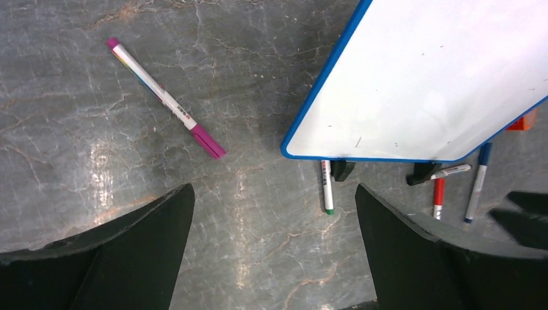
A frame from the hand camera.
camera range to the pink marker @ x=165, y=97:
0.253 metres
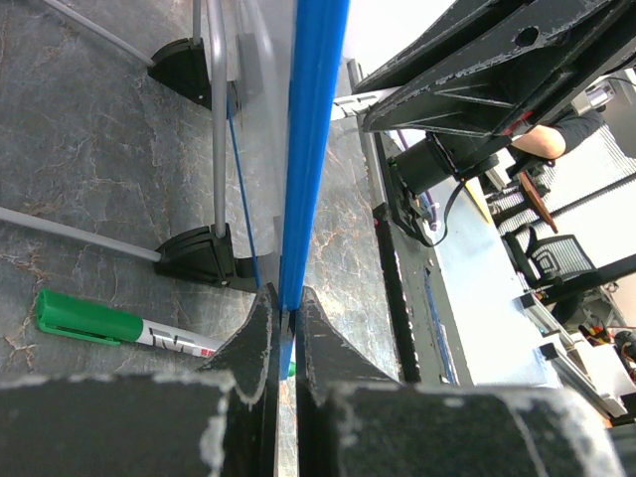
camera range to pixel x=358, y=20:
0.735 metres
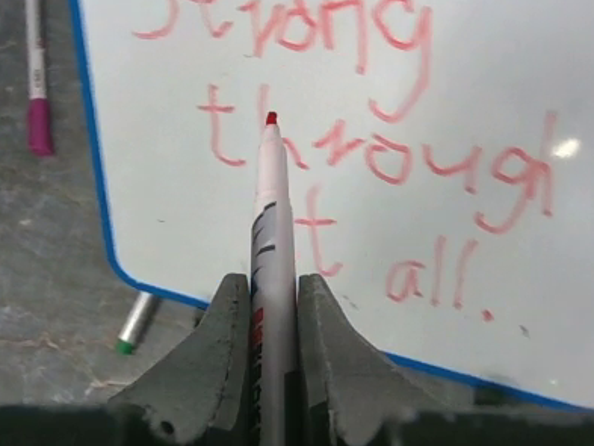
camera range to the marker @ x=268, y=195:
0.157 metres
